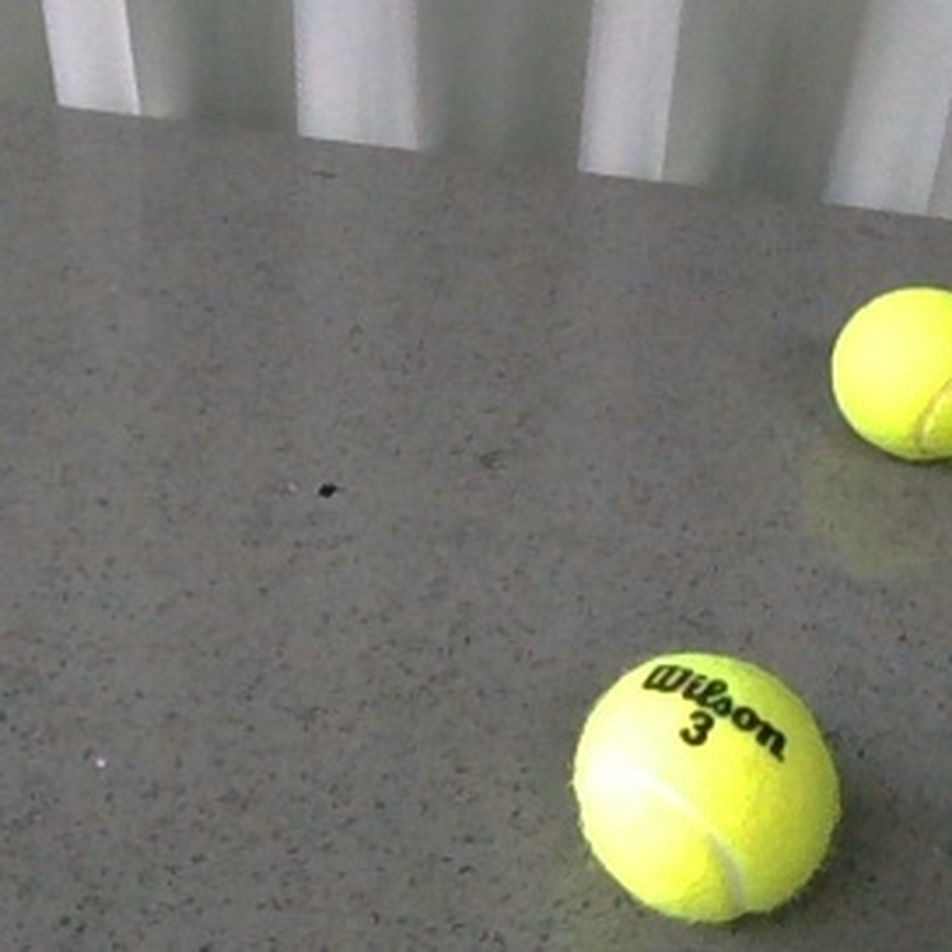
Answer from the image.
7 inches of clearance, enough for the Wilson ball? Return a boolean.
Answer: True
